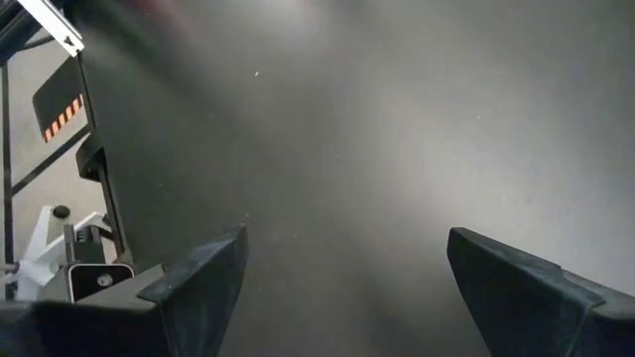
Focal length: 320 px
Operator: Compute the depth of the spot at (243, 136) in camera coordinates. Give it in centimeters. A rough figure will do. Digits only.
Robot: 24
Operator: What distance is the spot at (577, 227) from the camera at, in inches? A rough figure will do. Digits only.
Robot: 6
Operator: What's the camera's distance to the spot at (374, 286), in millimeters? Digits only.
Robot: 175
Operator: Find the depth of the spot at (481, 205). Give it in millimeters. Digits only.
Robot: 166
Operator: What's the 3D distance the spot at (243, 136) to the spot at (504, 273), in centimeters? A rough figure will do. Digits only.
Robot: 20
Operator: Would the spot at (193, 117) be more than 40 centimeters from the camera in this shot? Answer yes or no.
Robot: no
